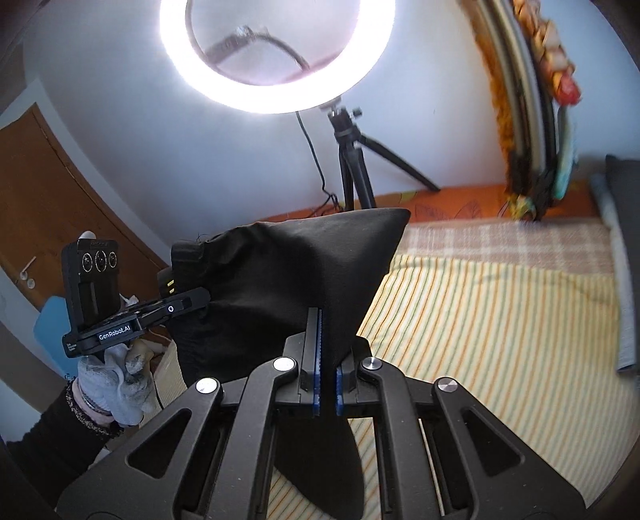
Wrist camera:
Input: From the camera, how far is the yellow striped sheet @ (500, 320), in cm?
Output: 17.8 cm.
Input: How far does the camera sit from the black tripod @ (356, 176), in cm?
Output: 28.2 cm.
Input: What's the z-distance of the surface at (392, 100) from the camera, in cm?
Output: 27.4 cm.
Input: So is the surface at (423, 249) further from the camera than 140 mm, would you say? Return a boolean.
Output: True
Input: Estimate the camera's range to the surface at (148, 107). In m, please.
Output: 0.448 m.
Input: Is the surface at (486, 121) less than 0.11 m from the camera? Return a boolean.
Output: False
